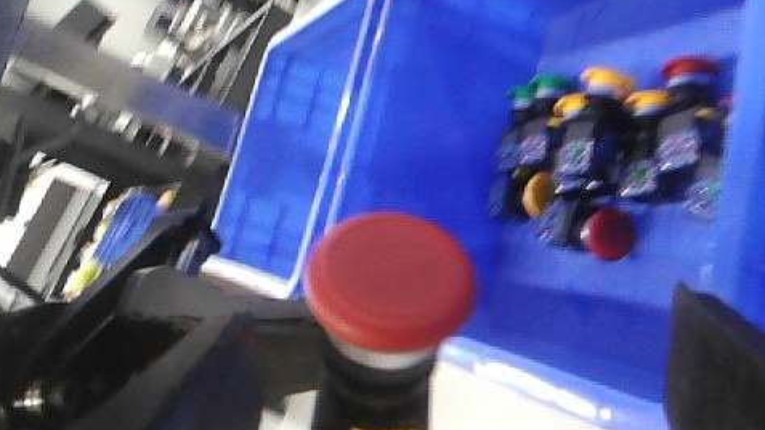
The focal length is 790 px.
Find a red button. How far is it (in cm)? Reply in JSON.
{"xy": [388, 278], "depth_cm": 17.1}
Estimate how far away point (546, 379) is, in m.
0.358
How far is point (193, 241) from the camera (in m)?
0.295
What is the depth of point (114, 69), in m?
1.022
